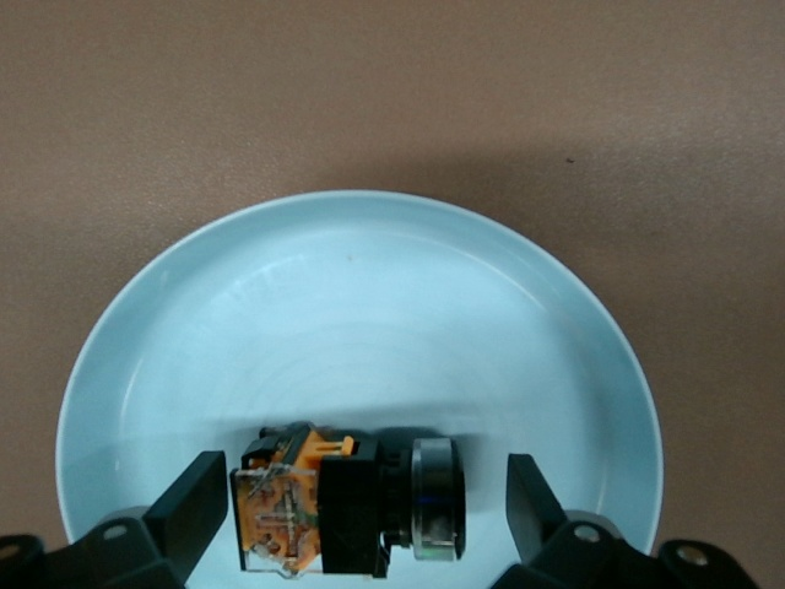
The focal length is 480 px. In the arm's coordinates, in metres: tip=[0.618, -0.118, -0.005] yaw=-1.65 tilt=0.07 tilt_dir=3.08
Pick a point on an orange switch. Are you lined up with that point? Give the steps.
Orange switch: pixel (350, 503)
Spot straight below the gripper: (366, 479)
Gap right in the picture ≈ -0.003 m
Gap up in the picture ≈ 0.010 m (measured parallel to the ground, though from here the point appears below the landing spot)
Picture right, in the arm's axes = (cos(yaw), sin(yaw)) = (cos(-1.65), sin(-1.65)) = (-0.079, -0.997)
Picture up, in the arm's axes = (-sin(yaw), cos(yaw)) = (0.997, -0.079)
Move = gap right × picture right + gap up × picture up = -0.003 × (-0.079, -0.997) + 0.010 × (0.997, -0.079) = (0.010, 0.002) m
New position = tip + move = (0.618, -0.118) + (0.010, 0.002) = (0.628, -0.116) m
Distance to move = √(0.010² + 0.002²) = 0.010 m
Lined up (within 0.02 m)? 0.010 < 0.02, so yes
